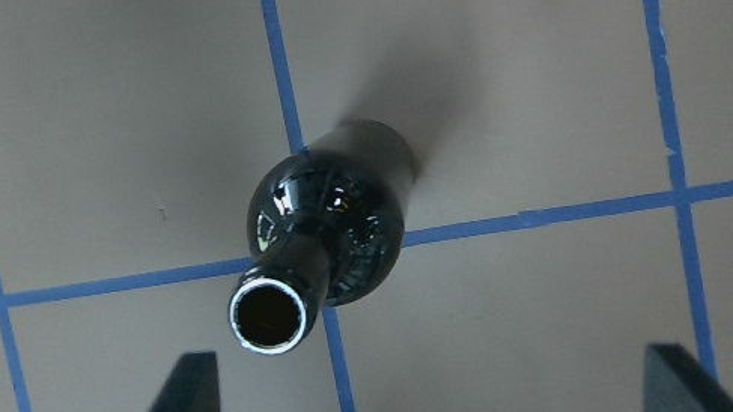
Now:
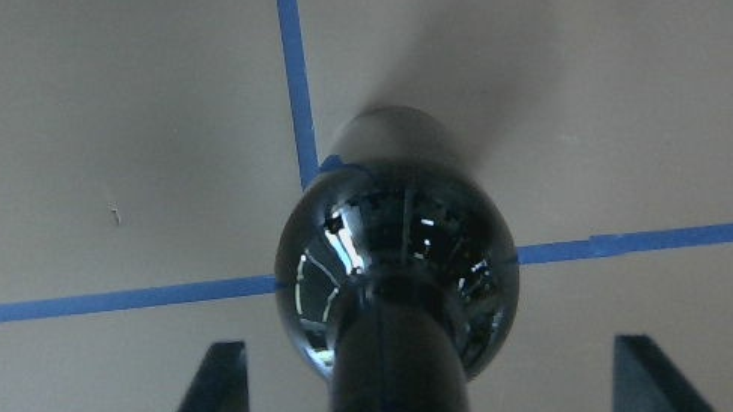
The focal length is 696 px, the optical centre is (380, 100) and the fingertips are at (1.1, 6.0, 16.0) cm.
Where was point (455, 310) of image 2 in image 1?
[344, 243]
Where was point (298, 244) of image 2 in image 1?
[260, 206]
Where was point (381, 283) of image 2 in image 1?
[299, 222]
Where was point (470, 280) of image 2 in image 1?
[363, 226]
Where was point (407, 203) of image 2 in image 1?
[328, 178]
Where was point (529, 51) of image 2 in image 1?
[459, 73]
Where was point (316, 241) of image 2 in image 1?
[268, 203]
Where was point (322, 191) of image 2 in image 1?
[276, 171]
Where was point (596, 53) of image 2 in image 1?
[511, 71]
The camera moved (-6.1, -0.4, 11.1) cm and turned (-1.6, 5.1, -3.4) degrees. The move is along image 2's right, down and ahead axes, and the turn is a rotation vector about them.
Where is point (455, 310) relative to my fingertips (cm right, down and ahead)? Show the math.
Same point in image 1: (344, 243)
Lens distortion: small
With the camera's turn undone = (344, 243) rotated by (1.6, -5.1, 3.4) degrees = (274, 220)
Parallax in x = 274 − 455 = -181 px
Pixels from centre = 274 − 380 = -106 px
Depth = (focal length × move right − pixels from centre × move ahead) ÷ parallax = (696 × (-6.1) − (-106) × 11.1) ÷ (-181) = (-4245.6 − (-1176.6)) ÷ (-181) = -3069 ÷ (-181) = 17.0 cm
Right of the camera = (x − centre x) × depth ÷ focal length = (455 − 380) × 17.0 ÷ 696 = 1.8 cm
Down from the camera = (y − centre y) × depth ÷ focal length = (310 − 100) × 17.0 ÷ 696 = 5.1 cm
From the fingertips = (right, down, depth) − fingertips = (1.8, 5.1, 17.0) − (1.1, 6.0, 16.0) = (0.7, -0.9, 1.0) cm
Is that point where the fingertips would close? maybe
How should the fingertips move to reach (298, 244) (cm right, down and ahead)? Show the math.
Same point in image 1: (260, 206)
Lens distortion: small
With the camera's turn undone = (260, 206) rotated by (1.6, -5.1, 3.4) degrees = (190, 179)
Parallax in x = 190 − 298 = -108 px
Pixels from centre = 190 − 380 = -190 px
Depth = (focal length × move right − pixels from centre × move ahead) ÷ parallax = (696 × (-6.1) − (-190) × 11.1) ÷ (-108) = (-4245.6 − (-2109)) ÷ (-108) = -2136.6 ÷ (-108) = 19.8 cm
Right of the camera = (x − centre x) × depth ÷ focal length = (298 − 380) × 19.8 ÷ 696 = -2.3 cm
Down from the camera = (y − centre y) × depth ÷ focal length = (244 − 100) × 19.8 ÷ 696 = 4.1 cm
From the fingertips = (right, down, depth) − fingertips = (-2.3, 4.1, 19.8) − (1.1, 6.0, 16.0) = (-3.4, -1.9, 3.8) cm
Is that point where the fingertips would close? no
